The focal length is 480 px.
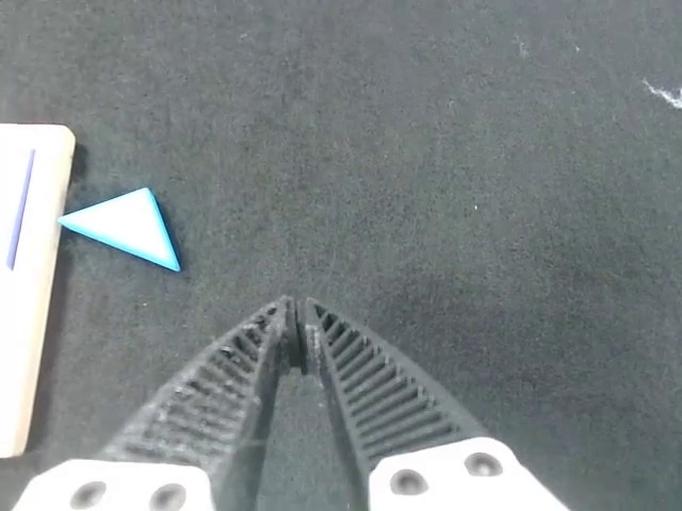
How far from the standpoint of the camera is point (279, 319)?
0.403 feet

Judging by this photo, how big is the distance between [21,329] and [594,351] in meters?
0.205

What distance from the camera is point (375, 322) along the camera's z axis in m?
0.180

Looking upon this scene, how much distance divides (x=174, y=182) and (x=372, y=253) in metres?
0.084

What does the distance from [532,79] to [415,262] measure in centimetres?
10.5

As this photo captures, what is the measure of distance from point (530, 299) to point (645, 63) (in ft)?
0.439

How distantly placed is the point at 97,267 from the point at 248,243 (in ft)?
0.183

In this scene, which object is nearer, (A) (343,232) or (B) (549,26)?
(A) (343,232)

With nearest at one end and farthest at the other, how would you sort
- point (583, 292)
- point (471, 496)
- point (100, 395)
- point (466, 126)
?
point (471, 496) < point (100, 395) < point (583, 292) < point (466, 126)

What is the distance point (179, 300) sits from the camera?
17.8 cm

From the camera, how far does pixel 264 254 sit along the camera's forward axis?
18.6 cm

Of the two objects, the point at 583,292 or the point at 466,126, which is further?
the point at 466,126

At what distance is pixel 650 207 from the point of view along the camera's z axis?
0.203 m

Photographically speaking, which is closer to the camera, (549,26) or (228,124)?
(228,124)

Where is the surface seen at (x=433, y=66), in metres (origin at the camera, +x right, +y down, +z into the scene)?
(0.044, -0.082, 0.219)

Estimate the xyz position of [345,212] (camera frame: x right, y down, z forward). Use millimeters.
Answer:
(4, -14, 194)

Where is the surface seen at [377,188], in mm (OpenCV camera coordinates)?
(18, -24, 198)

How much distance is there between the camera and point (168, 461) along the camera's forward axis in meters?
0.082

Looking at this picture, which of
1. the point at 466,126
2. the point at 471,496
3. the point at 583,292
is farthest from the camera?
the point at 466,126

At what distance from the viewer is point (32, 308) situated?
0.170 meters

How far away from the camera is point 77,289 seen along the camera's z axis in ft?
0.581

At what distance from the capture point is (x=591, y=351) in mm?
182

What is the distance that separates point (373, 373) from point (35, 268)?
0.136m
